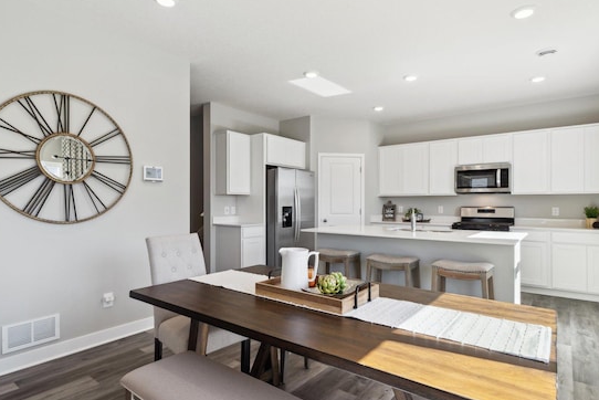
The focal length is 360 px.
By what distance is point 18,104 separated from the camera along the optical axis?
2516mm

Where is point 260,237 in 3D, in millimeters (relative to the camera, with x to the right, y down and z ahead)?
(-560, 531, 5089)

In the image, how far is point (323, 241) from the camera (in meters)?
4.17

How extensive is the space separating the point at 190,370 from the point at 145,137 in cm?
239

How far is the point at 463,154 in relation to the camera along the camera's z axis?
5363 millimetres

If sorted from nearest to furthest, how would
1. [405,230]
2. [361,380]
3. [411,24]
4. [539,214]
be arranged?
1. [361,380]
2. [411,24]
3. [405,230]
4. [539,214]

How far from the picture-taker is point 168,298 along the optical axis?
1.67 metres

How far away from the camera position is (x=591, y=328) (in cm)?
330

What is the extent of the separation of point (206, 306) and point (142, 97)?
242 cm

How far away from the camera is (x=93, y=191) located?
2895mm

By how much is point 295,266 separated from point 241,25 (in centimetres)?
219

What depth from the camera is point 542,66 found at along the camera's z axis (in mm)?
3675

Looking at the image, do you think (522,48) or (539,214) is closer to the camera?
(522,48)

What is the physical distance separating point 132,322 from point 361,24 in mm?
3204

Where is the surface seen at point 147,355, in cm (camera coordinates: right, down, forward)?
(-116, 118, 271)

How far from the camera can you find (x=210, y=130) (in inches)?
203

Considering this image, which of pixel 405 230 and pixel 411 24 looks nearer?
pixel 411 24

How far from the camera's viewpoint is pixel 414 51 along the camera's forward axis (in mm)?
3372

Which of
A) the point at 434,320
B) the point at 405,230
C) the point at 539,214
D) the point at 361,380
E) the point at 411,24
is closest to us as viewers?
the point at 434,320

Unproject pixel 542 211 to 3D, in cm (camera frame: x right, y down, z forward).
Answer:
(343, 17, 499)

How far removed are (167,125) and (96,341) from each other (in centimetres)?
198

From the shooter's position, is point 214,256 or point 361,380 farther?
point 214,256

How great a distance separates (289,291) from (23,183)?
219 centimetres
